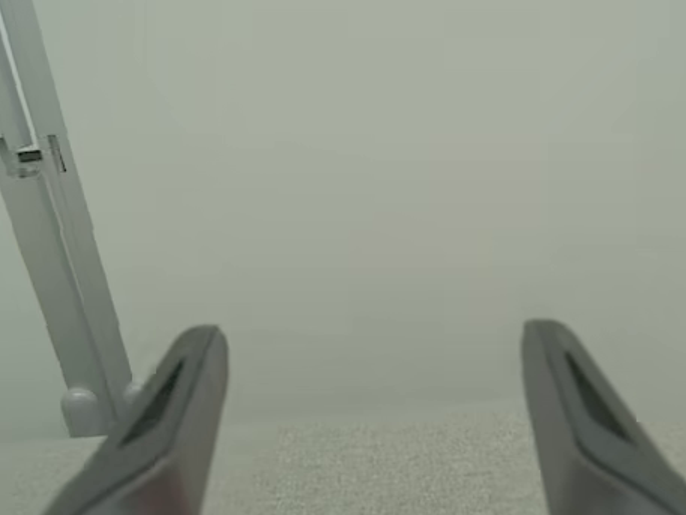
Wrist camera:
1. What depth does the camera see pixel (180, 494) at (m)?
0.09
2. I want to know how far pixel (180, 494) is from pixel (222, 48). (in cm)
59
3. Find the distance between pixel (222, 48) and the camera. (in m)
0.64
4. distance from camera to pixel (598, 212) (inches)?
27
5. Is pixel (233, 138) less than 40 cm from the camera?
no
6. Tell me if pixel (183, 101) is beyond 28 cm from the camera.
yes
